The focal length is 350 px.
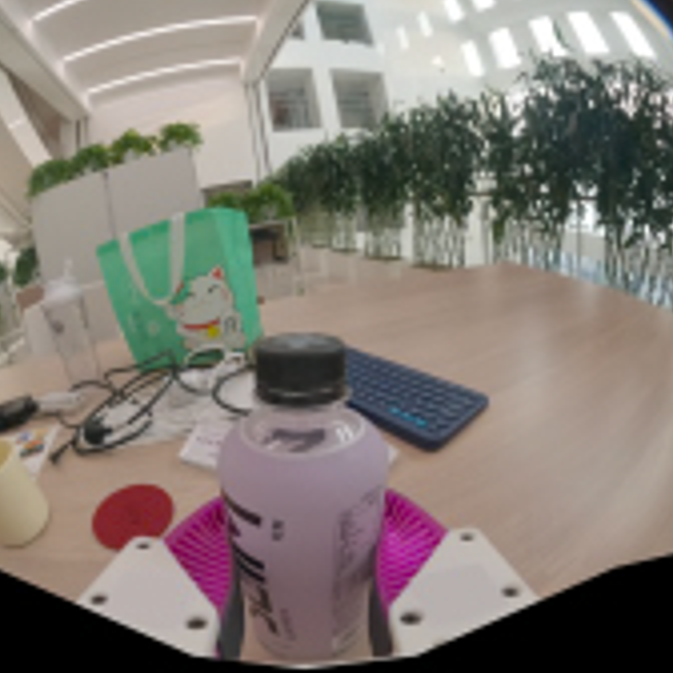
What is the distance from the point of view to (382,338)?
2.081 ft

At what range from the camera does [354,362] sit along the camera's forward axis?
1.718 ft

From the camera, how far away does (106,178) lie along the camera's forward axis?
2221 mm

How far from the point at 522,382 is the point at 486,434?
13.8cm

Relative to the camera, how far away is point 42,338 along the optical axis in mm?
820

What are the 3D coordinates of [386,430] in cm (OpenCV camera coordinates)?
(5.5, 10.1, 36.7)

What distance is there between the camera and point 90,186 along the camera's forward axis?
2.173 metres

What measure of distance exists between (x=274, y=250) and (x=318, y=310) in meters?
2.272

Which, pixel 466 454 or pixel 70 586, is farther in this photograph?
pixel 466 454

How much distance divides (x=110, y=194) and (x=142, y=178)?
30.7cm

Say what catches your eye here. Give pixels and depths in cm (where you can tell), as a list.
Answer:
- bench (558, 406): 35.7 cm
- cup (6, 494)

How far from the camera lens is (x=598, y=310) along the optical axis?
67.8 cm

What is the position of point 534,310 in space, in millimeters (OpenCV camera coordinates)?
(461, -64, 715)

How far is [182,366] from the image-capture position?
0.551m

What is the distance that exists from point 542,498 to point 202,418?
388 millimetres

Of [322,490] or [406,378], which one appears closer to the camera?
[322,490]

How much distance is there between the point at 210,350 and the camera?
0.566 meters

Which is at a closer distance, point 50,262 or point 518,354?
point 518,354
